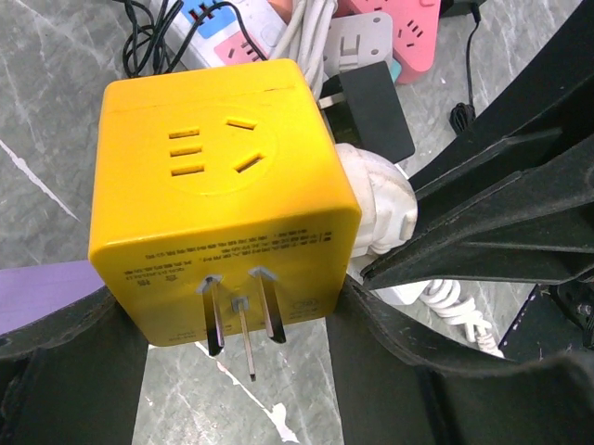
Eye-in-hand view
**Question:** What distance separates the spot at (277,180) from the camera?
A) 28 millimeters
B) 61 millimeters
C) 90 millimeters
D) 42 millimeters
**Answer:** C

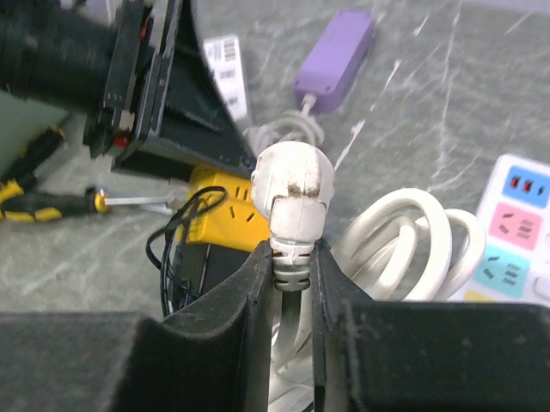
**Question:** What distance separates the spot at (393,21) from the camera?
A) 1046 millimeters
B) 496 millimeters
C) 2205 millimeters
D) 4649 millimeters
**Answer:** B

